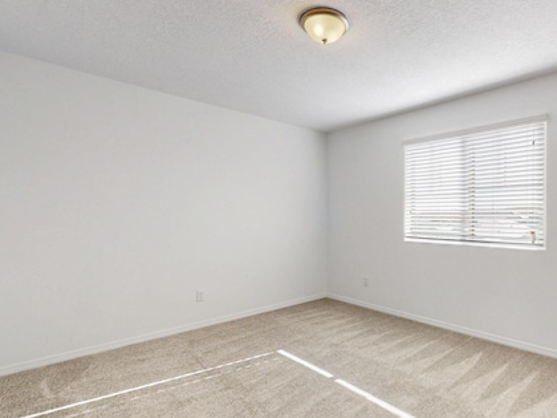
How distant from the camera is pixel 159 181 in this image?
338 cm

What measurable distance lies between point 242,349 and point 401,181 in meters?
2.67

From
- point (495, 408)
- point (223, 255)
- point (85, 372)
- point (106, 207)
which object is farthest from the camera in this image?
point (223, 255)

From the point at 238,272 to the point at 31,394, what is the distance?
215 cm

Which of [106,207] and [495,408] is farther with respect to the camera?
[106,207]

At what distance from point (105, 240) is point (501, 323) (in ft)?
12.6

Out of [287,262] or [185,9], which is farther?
[287,262]

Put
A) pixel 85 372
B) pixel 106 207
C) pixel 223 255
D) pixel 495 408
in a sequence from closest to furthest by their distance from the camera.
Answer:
pixel 495 408
pixel 85 372
pixel 106 207
pixel 223 255

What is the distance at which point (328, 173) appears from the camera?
4912mm

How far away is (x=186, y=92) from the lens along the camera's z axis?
3.39 m

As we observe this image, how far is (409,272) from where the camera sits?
3838 mm

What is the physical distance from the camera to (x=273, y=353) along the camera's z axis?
2.89 meters

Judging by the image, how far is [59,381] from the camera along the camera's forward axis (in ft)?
8.00

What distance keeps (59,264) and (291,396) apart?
2.22m

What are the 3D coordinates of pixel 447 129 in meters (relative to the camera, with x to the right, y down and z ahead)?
(1.86, -0.87, 3.52)

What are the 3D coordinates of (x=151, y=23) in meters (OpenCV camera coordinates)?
(-0.83, -1.22, 2.19)

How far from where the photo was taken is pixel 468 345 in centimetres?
300

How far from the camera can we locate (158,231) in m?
3.37

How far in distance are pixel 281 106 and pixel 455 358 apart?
10.1 ft

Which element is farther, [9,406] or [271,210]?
[271,210]

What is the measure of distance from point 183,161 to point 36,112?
4.23 feet

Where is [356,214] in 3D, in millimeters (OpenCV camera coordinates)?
(1086, 79, 4472)

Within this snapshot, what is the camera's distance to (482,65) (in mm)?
2661
